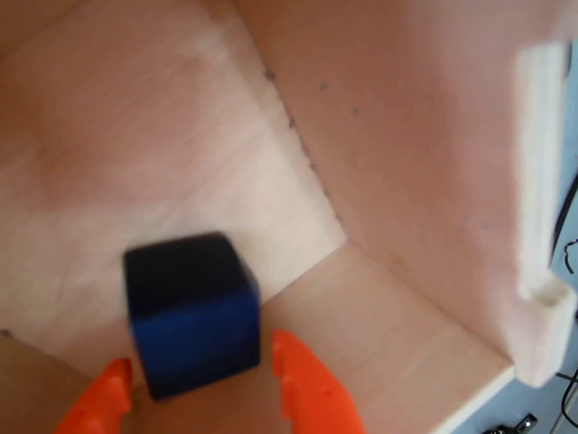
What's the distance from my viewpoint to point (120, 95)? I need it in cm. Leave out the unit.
12.0
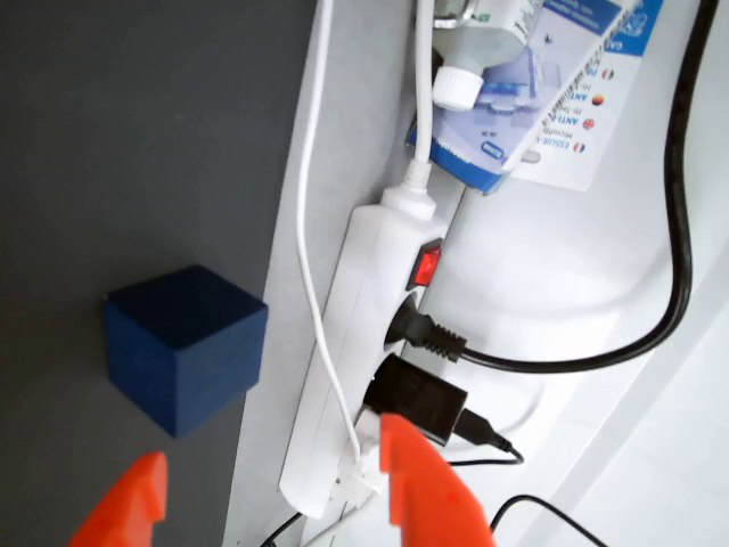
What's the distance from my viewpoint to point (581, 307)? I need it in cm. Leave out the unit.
40.3
